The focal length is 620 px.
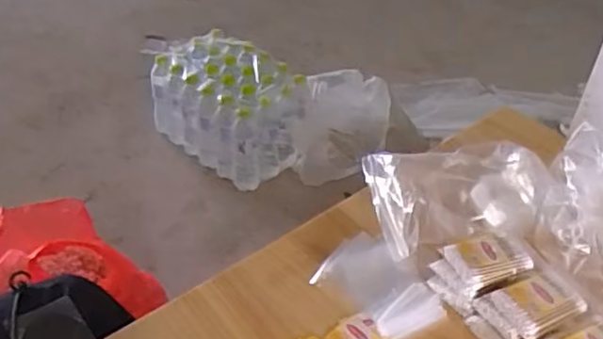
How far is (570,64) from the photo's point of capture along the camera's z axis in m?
2.008

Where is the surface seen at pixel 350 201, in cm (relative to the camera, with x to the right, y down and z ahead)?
(6.1, 4.1, 77.6)

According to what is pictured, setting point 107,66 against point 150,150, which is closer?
point 150,150

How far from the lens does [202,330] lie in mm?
640

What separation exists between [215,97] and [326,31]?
2.729 ft

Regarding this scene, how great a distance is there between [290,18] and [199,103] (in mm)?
819

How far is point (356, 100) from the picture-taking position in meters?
1.608

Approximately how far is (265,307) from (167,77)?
106.1 centimetres

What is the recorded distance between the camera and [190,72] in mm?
1573

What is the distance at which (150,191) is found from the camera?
1.549m

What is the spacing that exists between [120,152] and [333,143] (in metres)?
0.579

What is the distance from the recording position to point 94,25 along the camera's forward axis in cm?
226.6

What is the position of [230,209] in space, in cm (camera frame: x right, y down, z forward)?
(-17.7, 10.0, 154.2)

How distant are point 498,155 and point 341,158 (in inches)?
35.86

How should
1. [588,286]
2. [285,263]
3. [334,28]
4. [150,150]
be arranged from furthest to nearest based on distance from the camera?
[334,28]
[150,150]
[285,263]
[588,286]

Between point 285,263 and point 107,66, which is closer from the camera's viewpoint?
point 285,263

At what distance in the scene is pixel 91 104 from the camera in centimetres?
188.8

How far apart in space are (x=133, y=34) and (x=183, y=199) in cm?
89.7

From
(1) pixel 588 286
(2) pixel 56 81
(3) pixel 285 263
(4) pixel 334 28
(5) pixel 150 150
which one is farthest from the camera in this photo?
(4) pixel 334 28

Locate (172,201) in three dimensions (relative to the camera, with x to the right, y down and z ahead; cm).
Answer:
(-31.5, 7.9, 151.6)

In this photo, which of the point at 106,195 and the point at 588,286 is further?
the point at 106,195

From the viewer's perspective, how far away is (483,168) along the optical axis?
30.07 inches

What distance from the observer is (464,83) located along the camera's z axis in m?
1.982
